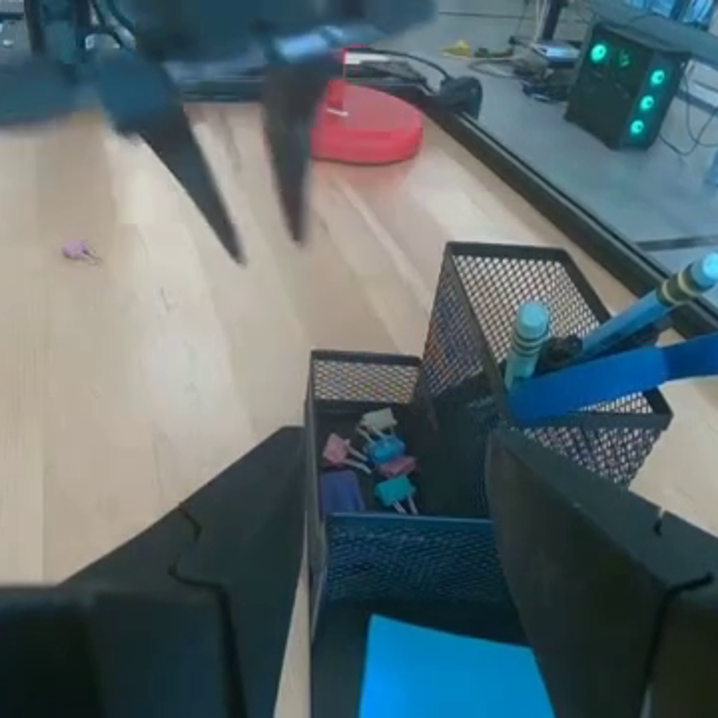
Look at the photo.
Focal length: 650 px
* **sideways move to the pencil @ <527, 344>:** Right 1.9 inches.
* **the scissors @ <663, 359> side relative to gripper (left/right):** Right.
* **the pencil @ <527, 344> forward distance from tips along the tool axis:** 3.9 inches.
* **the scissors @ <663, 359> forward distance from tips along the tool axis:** 2.7 inches.
